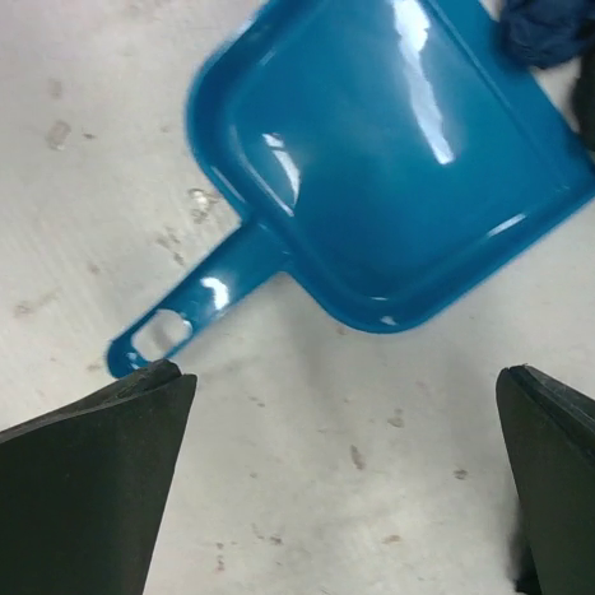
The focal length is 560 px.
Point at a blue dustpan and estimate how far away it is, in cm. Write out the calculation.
Position in the image: (391, 156)
Edge pixels: (205, 65), (401, 330)
Size in pixels = sqrt((401 - 205)^2 + (330 - 65)^2) = 330 px
True size ≈ 11.9 cm
Distance from the camera = focal length * true size / size in pixels = 560 * 11.9 / 330 = 20.2 cm
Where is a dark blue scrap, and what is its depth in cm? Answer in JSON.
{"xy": [553, 28], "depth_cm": 18.0}
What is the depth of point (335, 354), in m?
0.23
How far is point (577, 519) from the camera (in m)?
0.10
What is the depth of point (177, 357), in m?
0.23
